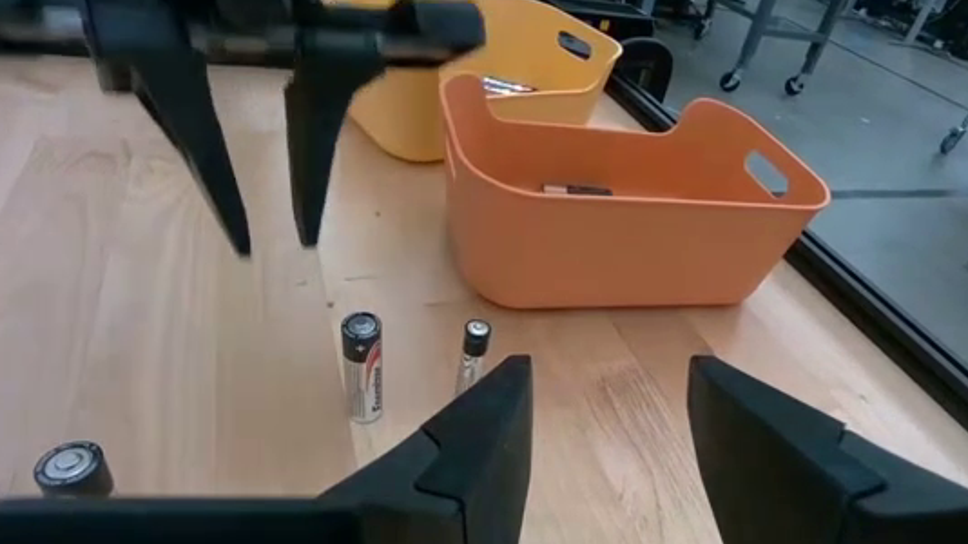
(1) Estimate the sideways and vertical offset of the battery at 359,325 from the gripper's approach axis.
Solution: Left 8.2 cm / down 3.6 cm
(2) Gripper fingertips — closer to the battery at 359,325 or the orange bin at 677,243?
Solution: The battery
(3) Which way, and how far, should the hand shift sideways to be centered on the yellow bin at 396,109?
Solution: Left 11.5 cm
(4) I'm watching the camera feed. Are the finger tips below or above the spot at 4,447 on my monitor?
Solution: Above
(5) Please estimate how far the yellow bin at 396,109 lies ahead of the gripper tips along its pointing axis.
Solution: 29.1 cm
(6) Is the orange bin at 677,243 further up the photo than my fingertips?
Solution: Yes
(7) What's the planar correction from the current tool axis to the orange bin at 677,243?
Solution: Right 4.7 cm / down 3.2 cm
